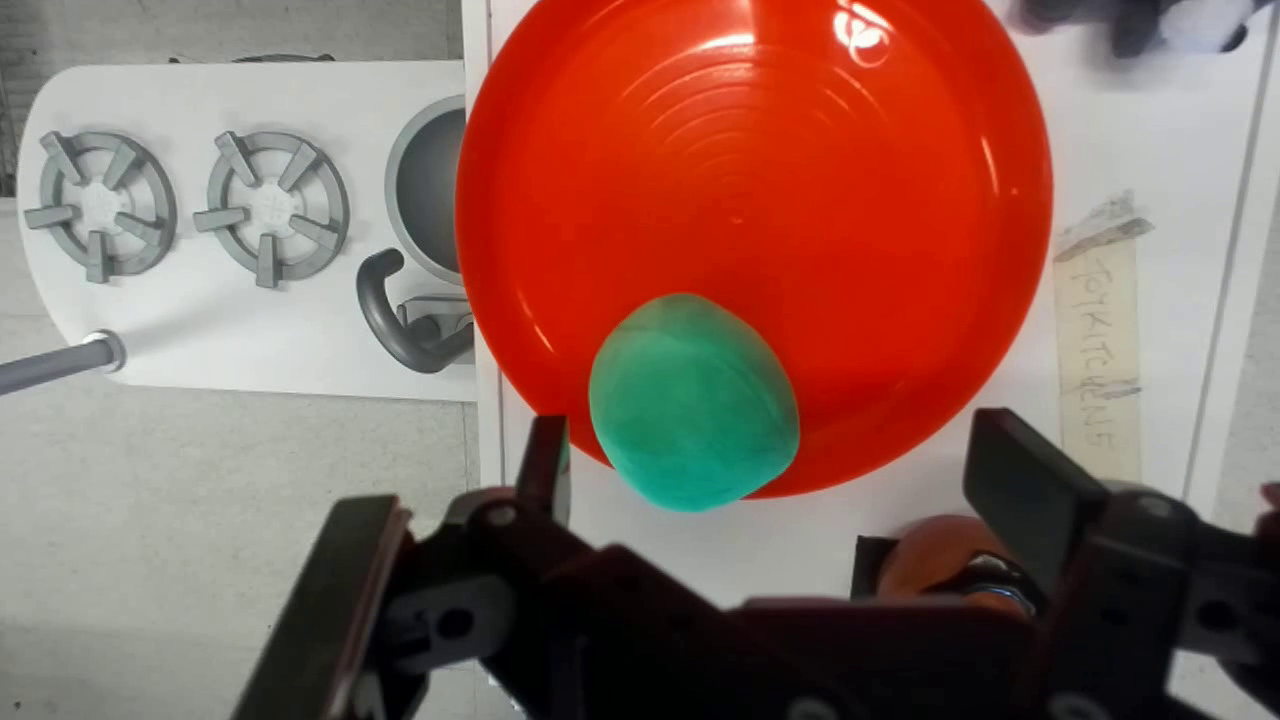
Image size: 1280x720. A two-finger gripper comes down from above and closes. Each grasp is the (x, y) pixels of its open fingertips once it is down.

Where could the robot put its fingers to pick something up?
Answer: [[562, 357], [834, 427]]

